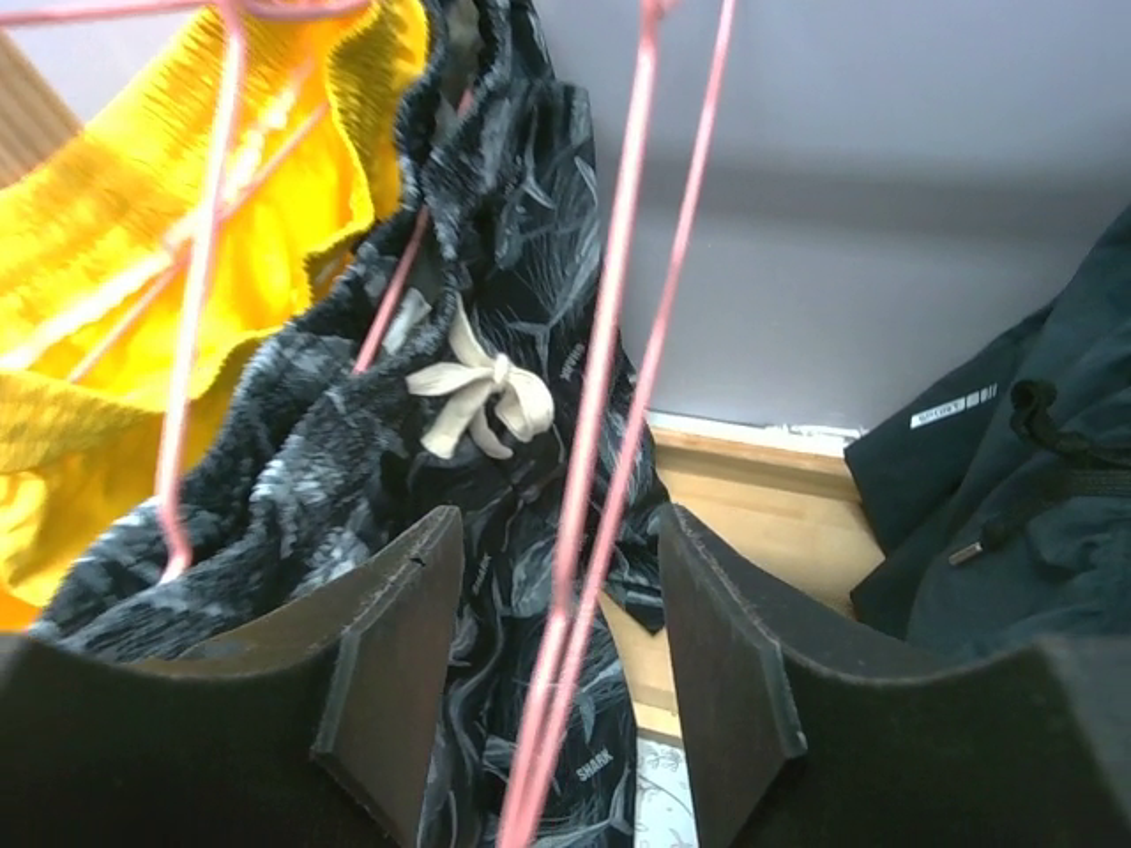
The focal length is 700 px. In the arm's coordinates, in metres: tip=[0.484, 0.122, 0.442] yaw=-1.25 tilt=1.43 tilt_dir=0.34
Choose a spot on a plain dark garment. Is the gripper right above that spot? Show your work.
Plain dark garment: pixel (1078, 539)
Where the gripper would land: (646, 762)
Error right in the image ≈ 0.175 m
Error up in the image ≈ 0.040 m
Image right, in the arm's axes = (cos(yaw), sin(yaw)) = (cos(-1.25), sin(-1.25)) = (0.315, -0.949)
Image up, in the arm's axes = (-sin(yaw), cos(yaw)) = (0.949, 0.315)
Move = error right * image right + error up * image up = 0.175 * (0.315, -0.949) + 0.040 * (0.949, 0.315) = (0.093, -0.153) m
Goal = tip + move = (0.484, 0.122) + (0.093, -0.153) = (0.577, -0.031) m
Length of the move = sqrt(0.093^2 + (-0.153)^2) = 0.179 m
Lined up (within 0.02 m)? 0.179 >= 0.02, so no
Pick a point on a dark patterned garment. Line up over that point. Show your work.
Dark patterned garment: pixel (315, 472)
Where the gripper would land: (646, 762)
Error right in the image ≈ -0.090 m
Error up in the image ≈ 0.046 m
Image right, in the arm's axes = (cos(yaw), sin(yaw)) = (cos(-1.25), sin(-1.25)) = (0.315, -0.949)
Image up, in the arm's axes = (-sin(yaw), cos(yaw)) = (0.949, 0.315)
Move = error right * image right + error up * image up = -0.090 * (0.315, -0.949) + 0.046 * (0.949, 0.315) = (0.015, 0.100) m
Goal = tip + move = (0.484, 0.122) + (0.015, 0.100) = (0.499, 0.222) m
Length of the move = sqrt(0.015^2 + 0.100^2) = 0.101 m
Lined up to begin with (within 0.02 m)? 0.101 >= 0.02, so no
